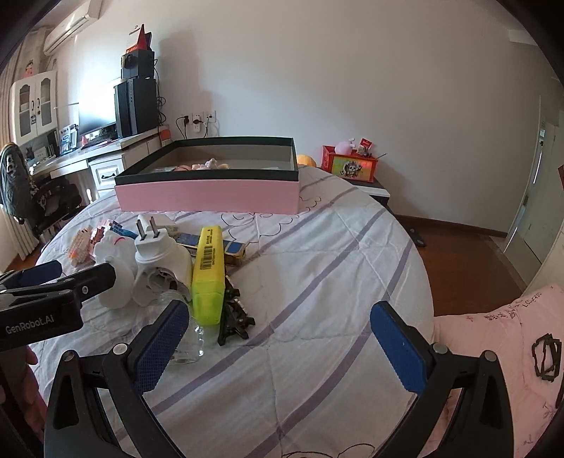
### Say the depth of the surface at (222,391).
Close to 4.2 inches.

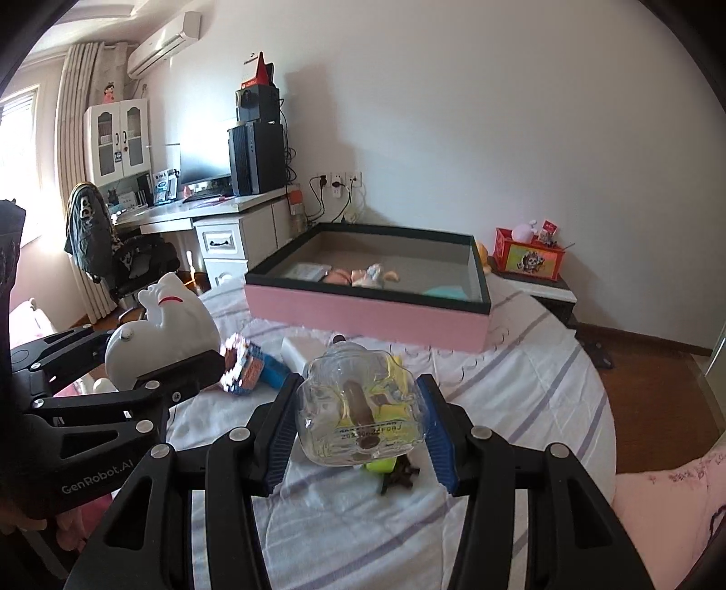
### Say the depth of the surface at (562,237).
Close to 46.8 inches.

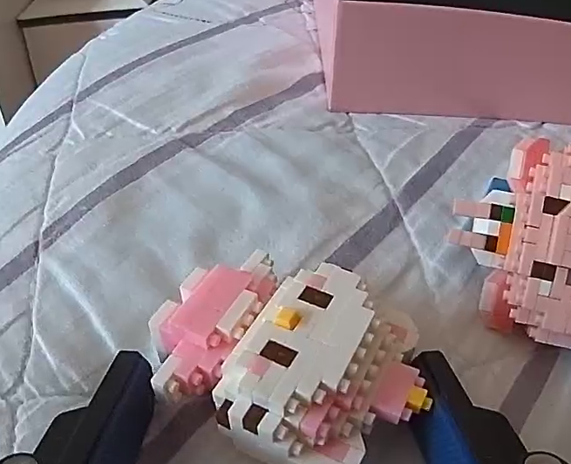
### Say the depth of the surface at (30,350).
Close to 4.7 inches.

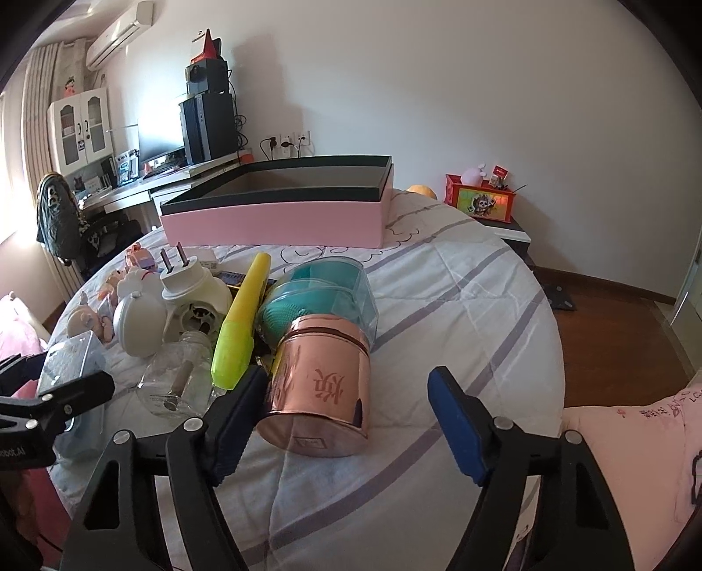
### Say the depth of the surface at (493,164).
Close to 45.4 inches.

